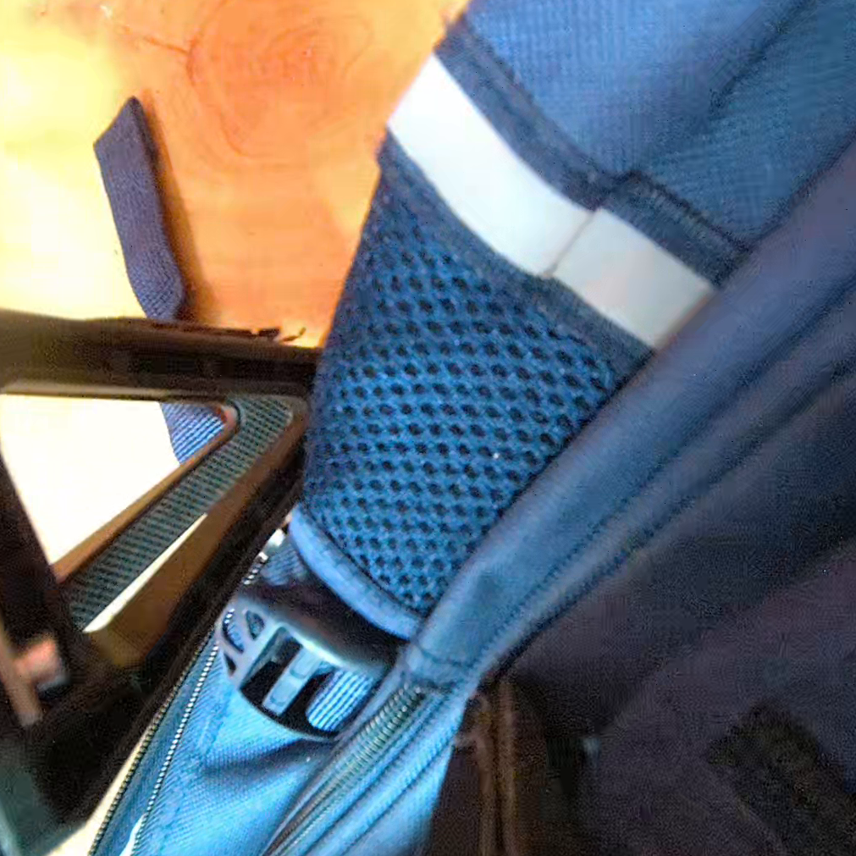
Q1. Which lateral side of the fingertips, as seen in the photo, is the zipper seen at (375,737) on?
A1. left

Q2. Is the end effector offset to the right relative to the black buckle seen at (301,652)? Reply YES or NO.
A2. YES

Q3. In the image, which vertical direction moves the gripper toward the zipper seen at (375,737)?
A3. down

